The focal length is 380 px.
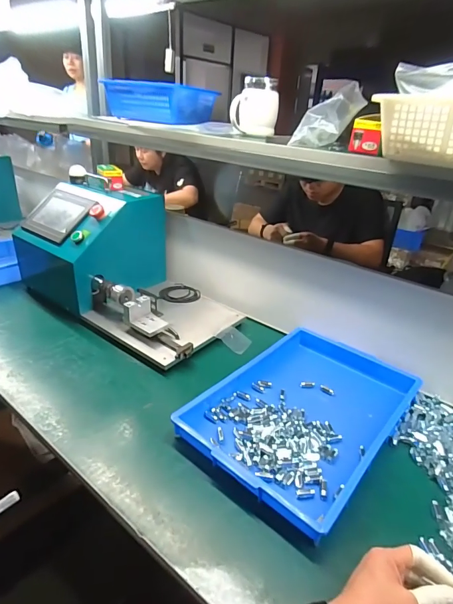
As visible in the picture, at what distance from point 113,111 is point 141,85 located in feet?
0.437

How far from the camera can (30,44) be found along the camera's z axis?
6.977 ft

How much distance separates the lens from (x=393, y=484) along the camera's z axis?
58.6 cm

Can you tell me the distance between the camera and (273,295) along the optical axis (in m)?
1.040

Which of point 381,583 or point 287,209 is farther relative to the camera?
point 287,209

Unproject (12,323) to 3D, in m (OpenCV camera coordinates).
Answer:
(-0.545, 0.055, 0.958)

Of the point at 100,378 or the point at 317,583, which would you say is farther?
the point at 100,378

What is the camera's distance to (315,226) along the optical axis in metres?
1.658

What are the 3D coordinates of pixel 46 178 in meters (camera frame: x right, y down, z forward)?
(-0.802, -0.551, 1.673)

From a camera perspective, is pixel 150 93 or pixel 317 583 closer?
pixel 317 583

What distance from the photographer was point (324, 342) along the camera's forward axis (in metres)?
0.888

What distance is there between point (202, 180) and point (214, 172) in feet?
0.319

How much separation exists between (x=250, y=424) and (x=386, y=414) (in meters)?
0.263

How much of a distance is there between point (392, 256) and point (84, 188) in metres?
2.141

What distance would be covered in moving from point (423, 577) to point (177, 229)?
0.904m

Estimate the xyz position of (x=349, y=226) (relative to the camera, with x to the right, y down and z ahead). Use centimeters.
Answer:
(50.9, -31.4, 155.4)

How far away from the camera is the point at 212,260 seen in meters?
1.080

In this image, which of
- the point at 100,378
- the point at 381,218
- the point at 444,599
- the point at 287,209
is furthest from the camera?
the point at 287,209

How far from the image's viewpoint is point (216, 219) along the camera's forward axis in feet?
7.461

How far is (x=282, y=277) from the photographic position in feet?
3.340

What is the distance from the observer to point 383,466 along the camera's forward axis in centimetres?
61.1

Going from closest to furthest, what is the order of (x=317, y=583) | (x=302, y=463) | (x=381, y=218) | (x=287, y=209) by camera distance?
(x=317, y=583) → (x=302, y=463) → (x=381, y=218) → (x=287, y=209)

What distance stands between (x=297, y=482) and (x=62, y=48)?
251.3 cm
